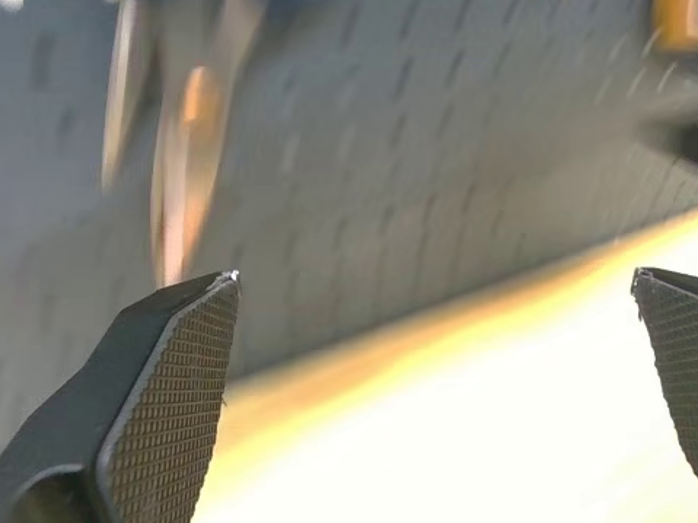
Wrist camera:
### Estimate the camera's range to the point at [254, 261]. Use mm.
251mm

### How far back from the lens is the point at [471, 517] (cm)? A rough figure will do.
25cm

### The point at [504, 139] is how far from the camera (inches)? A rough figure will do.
10in

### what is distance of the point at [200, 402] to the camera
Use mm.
85mm

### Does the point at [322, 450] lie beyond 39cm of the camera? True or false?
false

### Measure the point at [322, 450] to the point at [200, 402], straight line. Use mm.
197mm

